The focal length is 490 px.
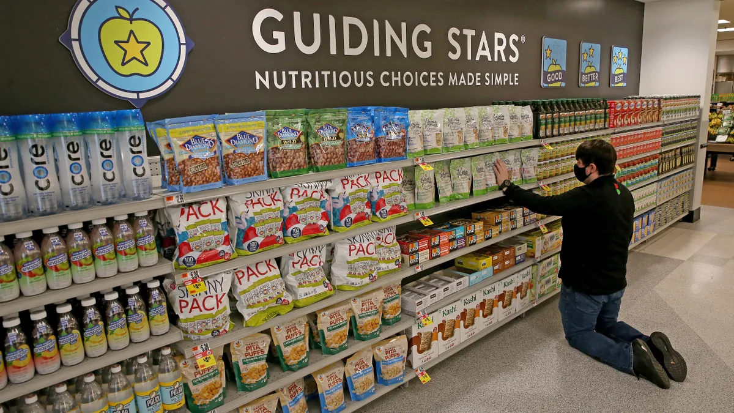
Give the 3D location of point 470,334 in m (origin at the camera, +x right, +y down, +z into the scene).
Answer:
(0.81, 1.00, 3.85)

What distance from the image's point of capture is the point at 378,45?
3.63 meters

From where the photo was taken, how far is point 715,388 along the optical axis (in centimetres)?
330

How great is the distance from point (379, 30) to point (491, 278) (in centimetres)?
213

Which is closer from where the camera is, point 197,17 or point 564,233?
point 197,17

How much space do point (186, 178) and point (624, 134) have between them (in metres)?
4.91

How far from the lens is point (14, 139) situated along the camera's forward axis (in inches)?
70.9

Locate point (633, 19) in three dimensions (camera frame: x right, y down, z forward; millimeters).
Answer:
(3756, -2639, 6961)

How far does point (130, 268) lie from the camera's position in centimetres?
208

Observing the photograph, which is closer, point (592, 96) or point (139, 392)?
point (139, 392)

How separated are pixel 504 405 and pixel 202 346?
78.4 inches

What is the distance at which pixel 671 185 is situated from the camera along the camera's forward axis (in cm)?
684

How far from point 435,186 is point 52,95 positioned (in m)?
2.45

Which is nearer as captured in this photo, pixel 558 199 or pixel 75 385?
pixel 75 385

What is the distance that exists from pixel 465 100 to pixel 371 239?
200cm

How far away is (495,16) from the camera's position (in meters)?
4.54

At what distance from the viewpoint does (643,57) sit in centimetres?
734

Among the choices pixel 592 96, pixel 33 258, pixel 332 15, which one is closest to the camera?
pixel 33 258

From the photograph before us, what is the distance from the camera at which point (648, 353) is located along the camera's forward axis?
3.34m

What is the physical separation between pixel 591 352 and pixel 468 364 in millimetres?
903

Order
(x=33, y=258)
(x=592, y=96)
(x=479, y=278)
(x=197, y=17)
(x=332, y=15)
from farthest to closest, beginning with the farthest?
(x=592, y=96), (x=479, y=278), (x=332, y=15), (x=197, y=17), (x=33, y=258)

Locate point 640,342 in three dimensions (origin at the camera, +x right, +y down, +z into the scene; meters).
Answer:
(1.89, 0.94, 3.40)

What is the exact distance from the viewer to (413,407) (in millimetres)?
3221
